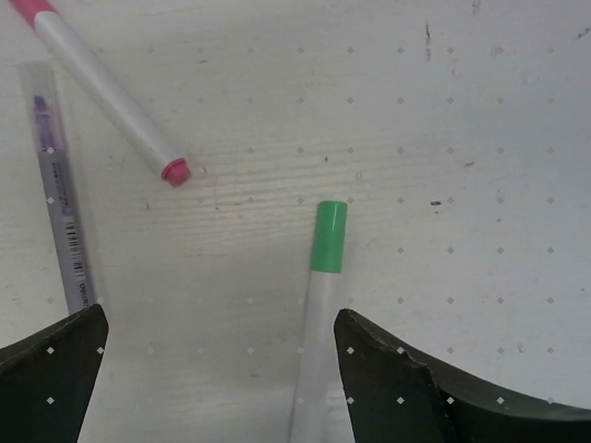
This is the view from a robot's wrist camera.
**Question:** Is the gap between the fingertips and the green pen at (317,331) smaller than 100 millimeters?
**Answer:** yes

